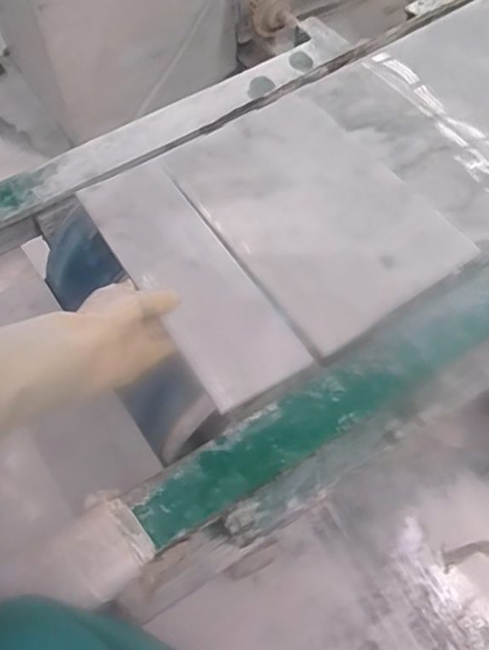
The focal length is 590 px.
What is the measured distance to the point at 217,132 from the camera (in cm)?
69.5

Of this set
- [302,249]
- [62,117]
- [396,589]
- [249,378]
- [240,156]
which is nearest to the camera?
[249,378]

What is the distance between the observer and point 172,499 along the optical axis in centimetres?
51.2

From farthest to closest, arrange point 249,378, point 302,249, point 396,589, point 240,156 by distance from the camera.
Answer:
point 396,589 > point 240,156 > point 302,249 > point 249,378

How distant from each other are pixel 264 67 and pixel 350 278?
371mm

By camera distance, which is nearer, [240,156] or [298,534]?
[240,156]

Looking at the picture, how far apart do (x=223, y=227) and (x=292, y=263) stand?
0.282ft

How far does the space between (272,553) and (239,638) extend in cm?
16.6

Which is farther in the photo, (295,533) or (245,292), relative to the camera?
(295,533)

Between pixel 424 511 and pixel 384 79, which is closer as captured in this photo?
pixel 384 79

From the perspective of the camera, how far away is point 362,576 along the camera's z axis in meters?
1.12

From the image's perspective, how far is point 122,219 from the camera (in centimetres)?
61.8

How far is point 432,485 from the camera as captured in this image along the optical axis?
120.7 centimetres

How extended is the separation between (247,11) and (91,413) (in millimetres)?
1305

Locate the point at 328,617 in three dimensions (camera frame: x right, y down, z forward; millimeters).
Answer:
(154, 541, 1087)

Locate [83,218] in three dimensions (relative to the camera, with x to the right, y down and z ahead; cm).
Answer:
(-18.3, -12.1, 66.4)

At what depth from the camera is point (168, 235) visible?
0.61 m

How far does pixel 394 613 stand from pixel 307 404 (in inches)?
29.03

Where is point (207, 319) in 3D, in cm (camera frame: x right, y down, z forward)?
(-3.5, -0.5, 56.0)

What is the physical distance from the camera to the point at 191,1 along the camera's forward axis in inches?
59.18

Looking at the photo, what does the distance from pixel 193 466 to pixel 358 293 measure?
8.96 inches

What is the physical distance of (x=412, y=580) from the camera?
3.664 ft

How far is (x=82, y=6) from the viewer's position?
4.607 feet
